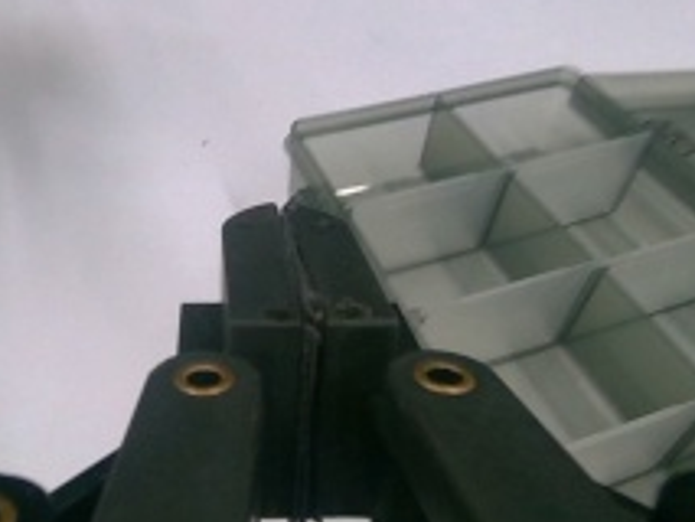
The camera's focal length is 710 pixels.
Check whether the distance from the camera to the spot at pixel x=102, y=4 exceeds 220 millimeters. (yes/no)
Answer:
yes
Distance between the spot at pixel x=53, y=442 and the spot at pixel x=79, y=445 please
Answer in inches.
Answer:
0.3 inches
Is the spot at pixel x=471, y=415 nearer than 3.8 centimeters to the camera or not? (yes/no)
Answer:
no
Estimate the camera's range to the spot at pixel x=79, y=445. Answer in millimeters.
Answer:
213 millimeters
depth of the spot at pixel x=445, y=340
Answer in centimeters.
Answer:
22.8 centimeters
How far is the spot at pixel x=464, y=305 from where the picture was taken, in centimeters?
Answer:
21.9 centimeters
